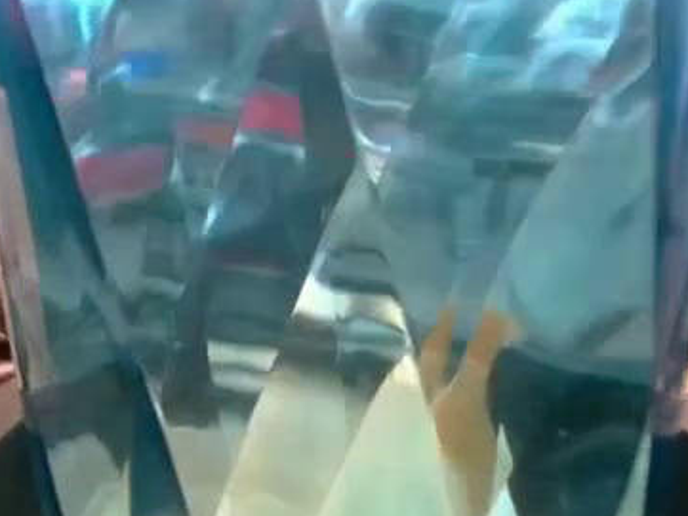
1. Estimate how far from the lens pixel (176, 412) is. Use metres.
0.066 metres
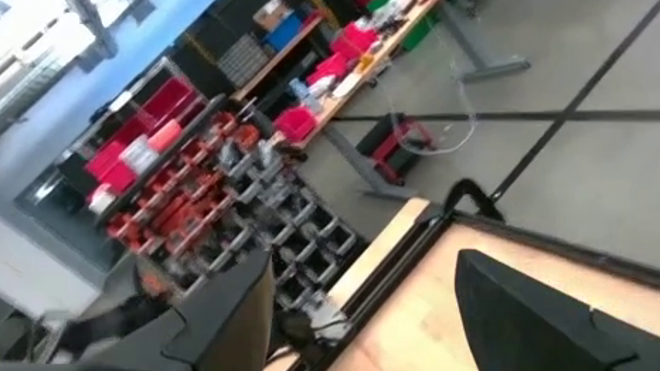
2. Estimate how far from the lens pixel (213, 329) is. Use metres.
0.066 metres
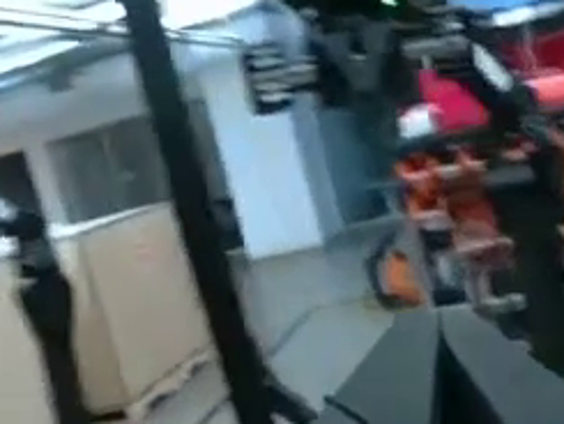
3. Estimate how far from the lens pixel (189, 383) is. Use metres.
4.439 metres
